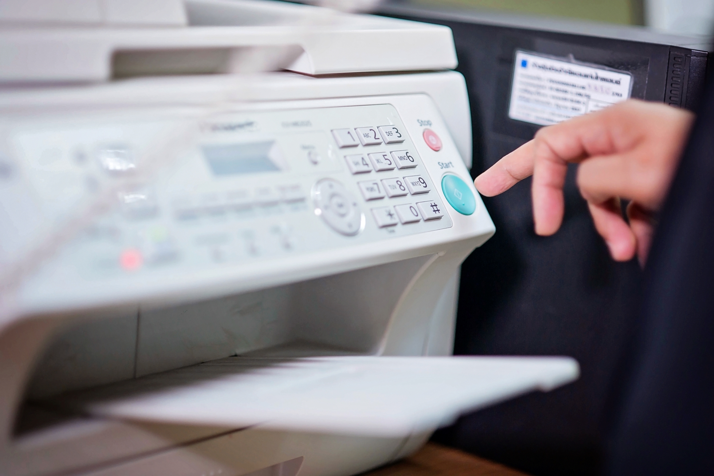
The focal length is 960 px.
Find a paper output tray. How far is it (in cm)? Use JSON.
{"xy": [327, 392], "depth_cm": 43.6}
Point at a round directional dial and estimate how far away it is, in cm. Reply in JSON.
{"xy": [338, 207], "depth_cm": 48.6}
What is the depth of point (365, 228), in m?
0.492
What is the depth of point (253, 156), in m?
0.480
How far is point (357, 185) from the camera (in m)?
0.501
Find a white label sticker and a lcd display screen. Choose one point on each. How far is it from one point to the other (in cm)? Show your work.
White label sticker: at (561, 88), depth ≈ 60.4 cm
Lcd display screen: at (242, 158), depth ≈ 47.4 cm
Difference in the image plane ≈ 19.3 cm
Depth difference = 60.4 - 47.4 = 13.0 cm
Total distance = √(difference in the image plane² + depth difference²) = √(19.3² + 13.0²) = 23.3 cm
